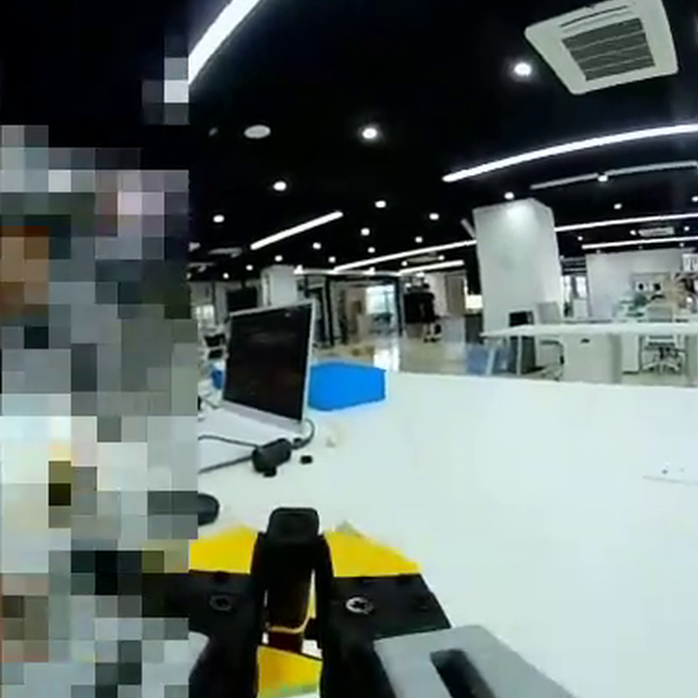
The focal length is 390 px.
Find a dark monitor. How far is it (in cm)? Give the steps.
Pixel: (269, 342)
Endpoints: (262, 415), (272, 307)
Apparent span = sqrt((272 - 262)^2 + (415 - 307)^2) = 108 px
True span: about 23.1 cm
Distance = focal length * true span / apparent span = 390 * 23.1 / 108 = 83.4 cm
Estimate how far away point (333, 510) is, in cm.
46.5
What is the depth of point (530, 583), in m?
0.256
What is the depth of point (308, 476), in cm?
58.6
